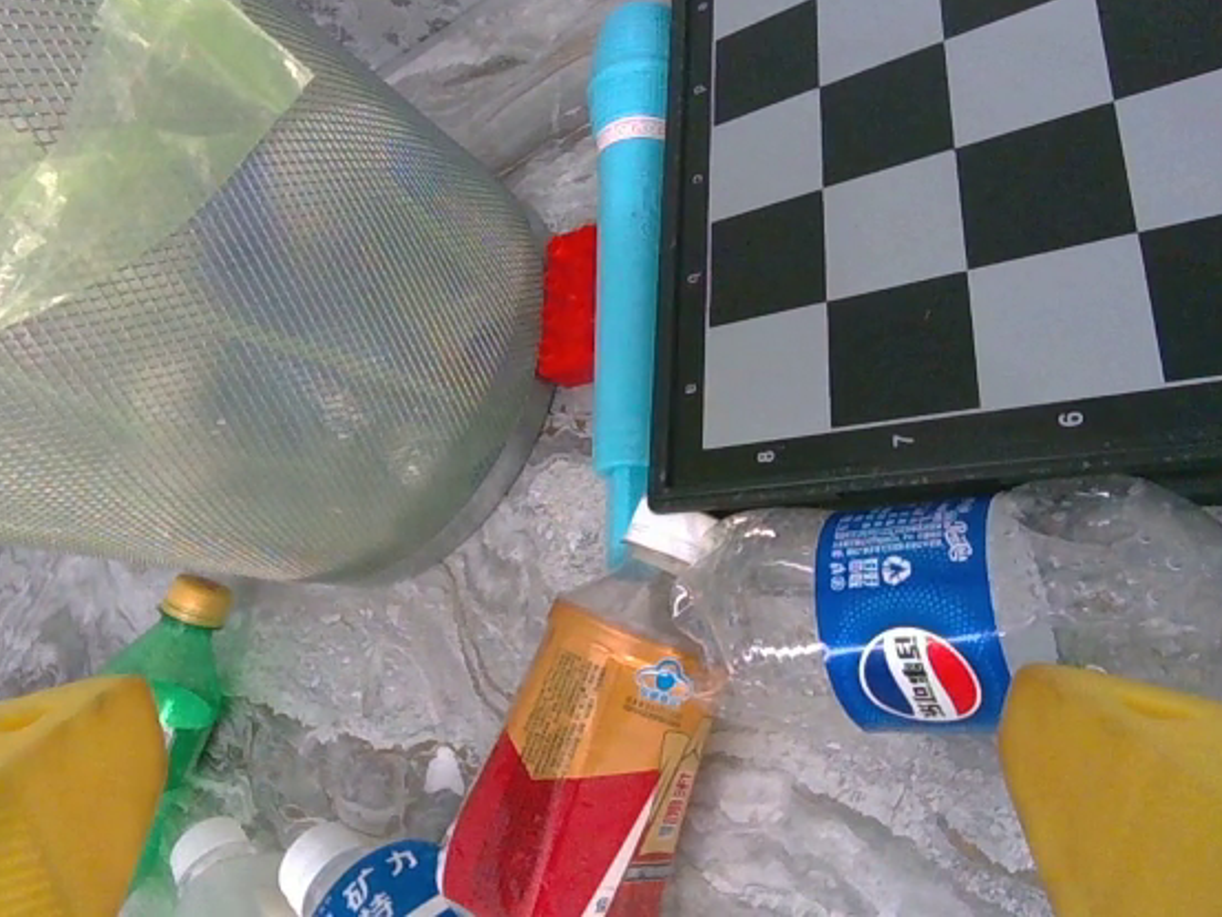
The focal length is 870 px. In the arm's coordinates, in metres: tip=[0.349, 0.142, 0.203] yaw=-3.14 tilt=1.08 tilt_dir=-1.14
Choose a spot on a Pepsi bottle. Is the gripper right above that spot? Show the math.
Pepsi bottle: at (926, 606)
Spot straight below the gripper: (974, 774)
Error right in the image ≈ 0.002 m
Error up in the image ≈ 0.034 m
Image right, in the arm's axes = (cos(yaw), sin(yaw)) = (cos(-3.14), sin(-3.14)) = (-1.000, -0.002)
Image up, in the arm's axes = (-sin(yaw), cos(yaw)) = (0.002, -1.000)
Move = error right · image right + error up · image up = 0.002 · (-1.000, -0.002) + 0.034 · (0.002, -1.000) = (-0.002, -0.034) m
Goal = tip + move = (0.349, 0.142) + (-0.002, -0.034) = (0.347, 0.108) m
Length of the move = √((-0.002)² + (-0.034)²) = 0.034 m
Lined up (within 0.02 m)? 0.034 ≥ 0.02, so no
